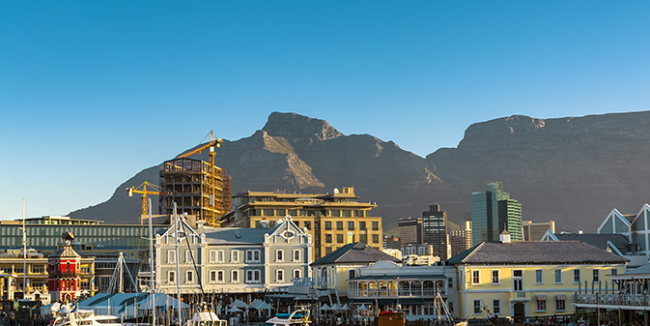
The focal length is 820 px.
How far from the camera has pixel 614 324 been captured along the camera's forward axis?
65241mm

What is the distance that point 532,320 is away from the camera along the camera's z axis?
253 feet

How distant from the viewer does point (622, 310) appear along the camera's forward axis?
229 feet

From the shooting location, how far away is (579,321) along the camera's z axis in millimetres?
67388
